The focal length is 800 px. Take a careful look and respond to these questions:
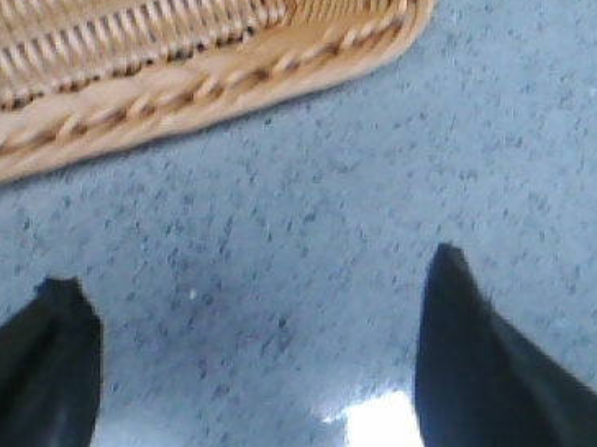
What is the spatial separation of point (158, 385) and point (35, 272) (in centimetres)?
6.1

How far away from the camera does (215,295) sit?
297mm

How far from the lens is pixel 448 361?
0.377 feet

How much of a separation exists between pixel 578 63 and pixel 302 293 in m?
0.146

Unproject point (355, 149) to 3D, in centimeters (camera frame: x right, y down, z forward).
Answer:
(2.2, -2.9, 31.1)

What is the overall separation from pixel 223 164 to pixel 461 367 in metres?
0.206

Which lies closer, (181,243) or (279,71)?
(279,71)

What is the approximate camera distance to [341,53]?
0.248 m

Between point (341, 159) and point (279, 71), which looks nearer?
point (279, 71)

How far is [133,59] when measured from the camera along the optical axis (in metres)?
0.296

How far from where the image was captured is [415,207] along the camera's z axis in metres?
0.310

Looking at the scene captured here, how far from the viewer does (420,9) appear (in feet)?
0.827

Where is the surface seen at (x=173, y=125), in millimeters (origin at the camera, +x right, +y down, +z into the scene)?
(-38, -30, 240)

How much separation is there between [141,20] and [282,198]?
0.282 feet

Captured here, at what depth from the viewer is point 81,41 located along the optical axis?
0.295 m

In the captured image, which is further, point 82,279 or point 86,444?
point 82,279

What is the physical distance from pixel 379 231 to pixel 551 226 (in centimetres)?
6.7

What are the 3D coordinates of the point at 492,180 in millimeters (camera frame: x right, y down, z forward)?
(75, -17, 314)

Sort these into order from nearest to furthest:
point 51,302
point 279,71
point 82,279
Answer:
point 51,302
point 279,71
point 82,279

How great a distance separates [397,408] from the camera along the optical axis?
297 mm

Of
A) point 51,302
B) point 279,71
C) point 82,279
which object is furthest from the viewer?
point 82,279

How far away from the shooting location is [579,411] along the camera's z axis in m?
0.086

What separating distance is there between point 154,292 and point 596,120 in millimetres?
185
